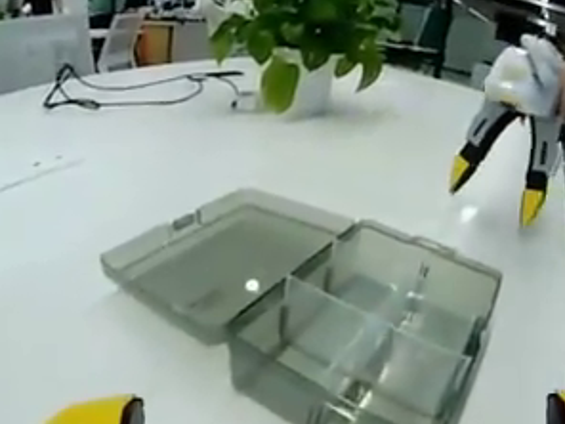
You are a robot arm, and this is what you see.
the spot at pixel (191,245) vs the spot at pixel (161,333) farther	The spot at pixel (191,245).
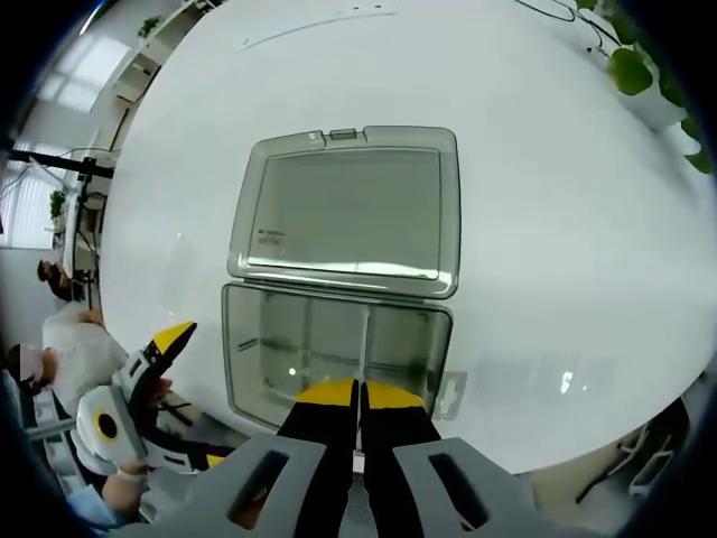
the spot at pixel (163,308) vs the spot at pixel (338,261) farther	The spot at pixel (163,308).
